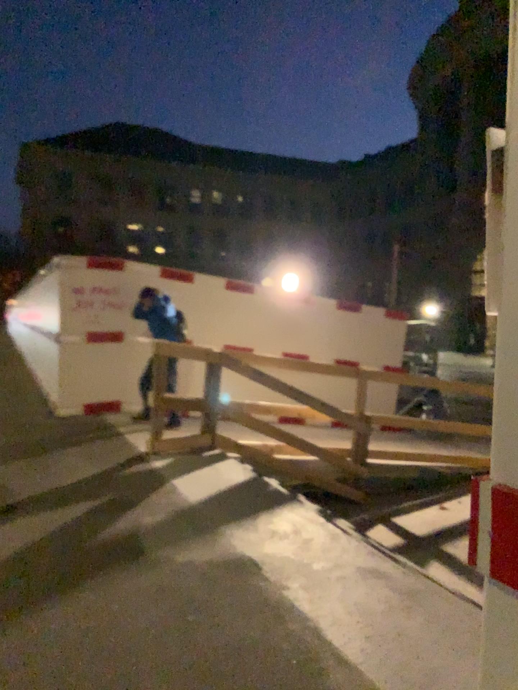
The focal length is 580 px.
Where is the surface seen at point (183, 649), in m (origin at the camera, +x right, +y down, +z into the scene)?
(-0.30, 1.26, 2.33)

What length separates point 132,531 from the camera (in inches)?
140

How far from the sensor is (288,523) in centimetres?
365

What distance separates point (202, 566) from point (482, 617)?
7.85 feet

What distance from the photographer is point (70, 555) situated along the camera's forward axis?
127 inches

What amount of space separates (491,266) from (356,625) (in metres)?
2.08

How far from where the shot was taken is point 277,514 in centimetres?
380

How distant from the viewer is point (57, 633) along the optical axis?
2469 millimetres

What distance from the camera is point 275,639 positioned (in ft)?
7.88

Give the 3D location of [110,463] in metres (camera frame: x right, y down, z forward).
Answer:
(-1.25, 1.07, 4.93)

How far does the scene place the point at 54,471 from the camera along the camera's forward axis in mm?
4668

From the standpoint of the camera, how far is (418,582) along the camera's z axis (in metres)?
2.89

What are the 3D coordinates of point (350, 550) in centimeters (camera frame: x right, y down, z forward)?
(52, 120, 328)

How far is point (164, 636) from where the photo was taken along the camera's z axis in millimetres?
2432
